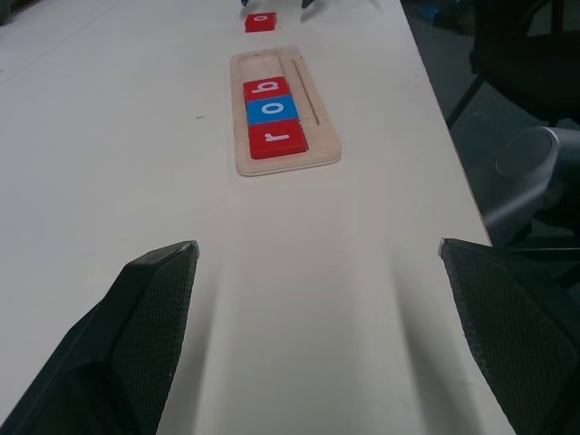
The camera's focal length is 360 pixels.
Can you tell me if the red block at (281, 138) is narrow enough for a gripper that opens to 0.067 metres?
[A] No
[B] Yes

B

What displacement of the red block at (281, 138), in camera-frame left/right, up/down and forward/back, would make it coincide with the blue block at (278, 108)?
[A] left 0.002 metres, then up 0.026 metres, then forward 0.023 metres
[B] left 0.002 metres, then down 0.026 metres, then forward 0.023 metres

A

